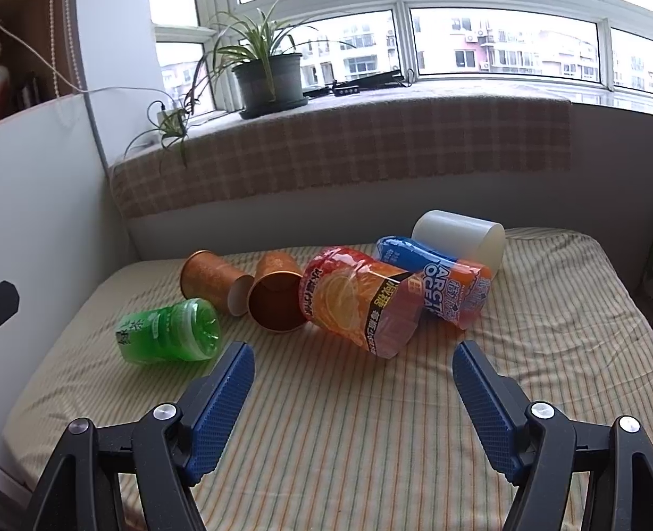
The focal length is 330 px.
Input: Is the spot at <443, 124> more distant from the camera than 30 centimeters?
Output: Yes
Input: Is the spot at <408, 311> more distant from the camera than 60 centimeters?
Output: No
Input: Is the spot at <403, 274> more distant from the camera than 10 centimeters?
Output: Yes
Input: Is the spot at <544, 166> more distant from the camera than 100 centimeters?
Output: No
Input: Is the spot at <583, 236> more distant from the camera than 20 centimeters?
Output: Yes
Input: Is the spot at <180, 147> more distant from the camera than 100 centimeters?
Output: No
